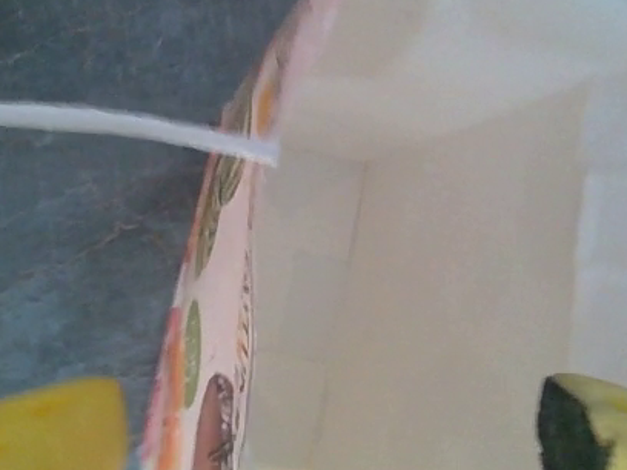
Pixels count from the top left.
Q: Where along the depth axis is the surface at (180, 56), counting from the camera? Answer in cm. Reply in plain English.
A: The surface at (180, 56) is at a depth of 38.5 centimetres.
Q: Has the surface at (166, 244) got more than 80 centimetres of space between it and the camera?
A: No
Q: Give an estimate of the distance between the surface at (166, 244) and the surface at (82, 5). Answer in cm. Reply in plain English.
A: The 3D distance between the surface at (166, 244) and the surface at (82, 5) comes to 15.8 centimetres.
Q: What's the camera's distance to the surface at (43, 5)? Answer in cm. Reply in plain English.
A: The estimated depth of the surface at (43, 5) from the camera is 35.8 centimetres.
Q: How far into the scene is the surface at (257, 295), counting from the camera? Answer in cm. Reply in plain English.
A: From the viewpoint of this photo, the surface at (257, 295) is 39.8 centimetres away.
